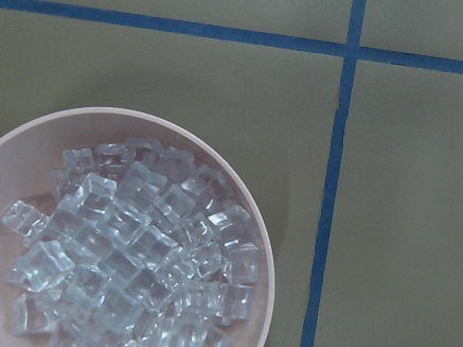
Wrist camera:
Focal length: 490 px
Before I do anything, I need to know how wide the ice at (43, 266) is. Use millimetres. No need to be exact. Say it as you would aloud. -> Twenty-six millimetres
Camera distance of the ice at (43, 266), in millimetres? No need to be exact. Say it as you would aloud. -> Three hundred fifteen millimetres
